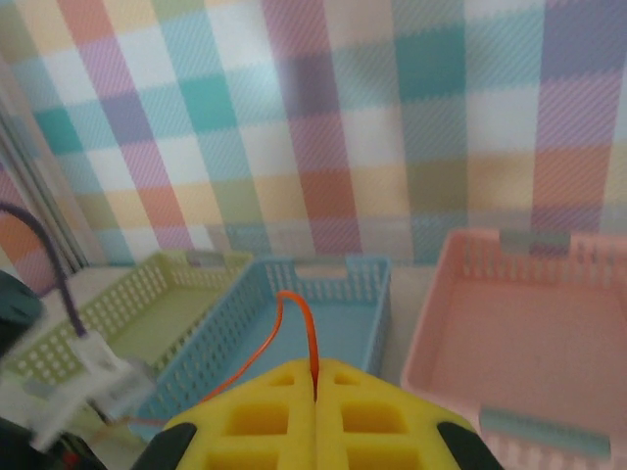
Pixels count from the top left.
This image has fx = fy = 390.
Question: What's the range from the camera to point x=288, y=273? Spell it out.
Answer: five hundred sixty-seven millimetres

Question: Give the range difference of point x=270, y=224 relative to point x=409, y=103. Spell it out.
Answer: one hundred sixty-nine millimetres

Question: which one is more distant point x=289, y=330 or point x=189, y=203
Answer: point x=189, y=203

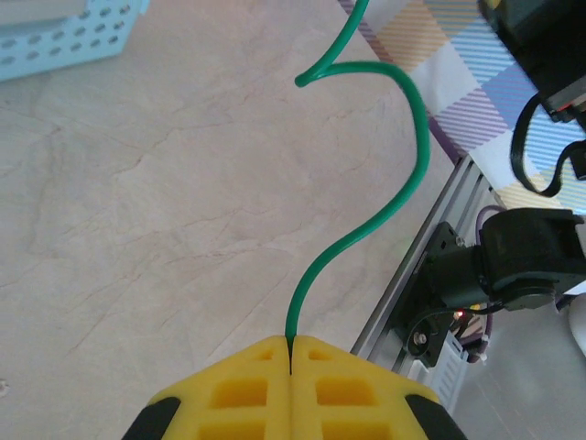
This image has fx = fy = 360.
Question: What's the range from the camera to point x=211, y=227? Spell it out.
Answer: two hundred eighty-four millimetres

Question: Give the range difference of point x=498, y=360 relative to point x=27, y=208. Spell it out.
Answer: two hundred thirty-nine millimetres

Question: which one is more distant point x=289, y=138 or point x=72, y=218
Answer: point x=289, y=138

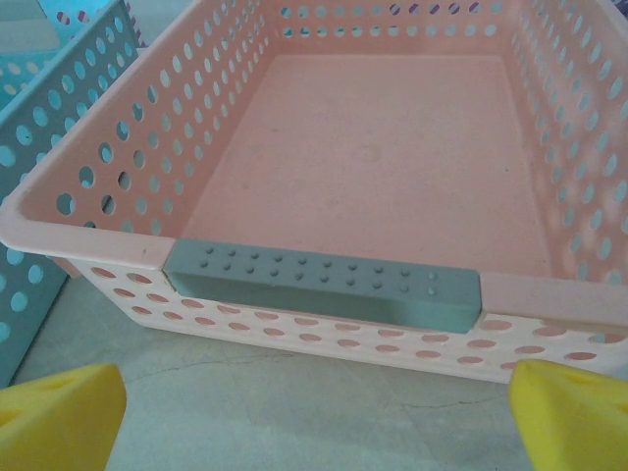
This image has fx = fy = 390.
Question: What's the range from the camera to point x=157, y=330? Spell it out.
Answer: one hundred eighty-three millimetres

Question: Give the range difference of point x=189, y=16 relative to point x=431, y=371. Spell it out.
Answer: sixty-two millimetres

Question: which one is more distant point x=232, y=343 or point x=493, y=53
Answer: point x=493, y=53

